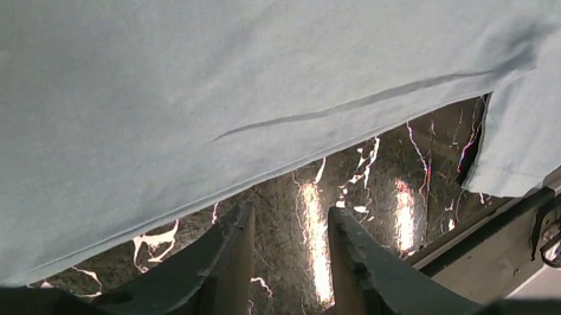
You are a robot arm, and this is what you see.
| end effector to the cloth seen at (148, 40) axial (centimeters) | 8 |
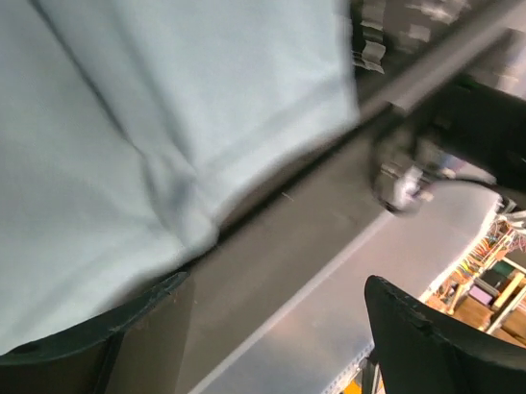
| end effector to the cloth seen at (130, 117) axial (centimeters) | 6 |
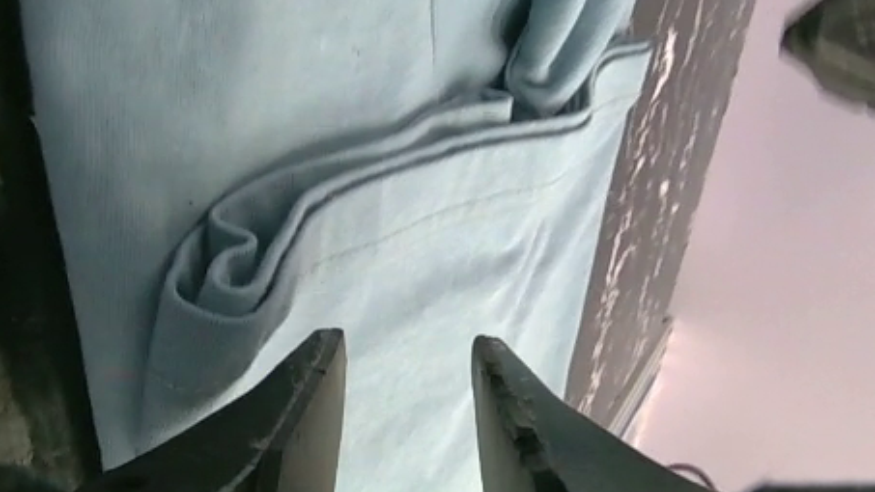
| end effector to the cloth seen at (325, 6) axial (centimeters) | 5 |
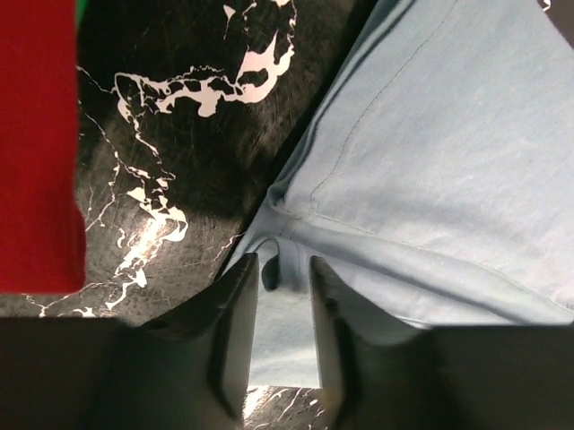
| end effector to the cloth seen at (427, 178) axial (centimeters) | 5 |
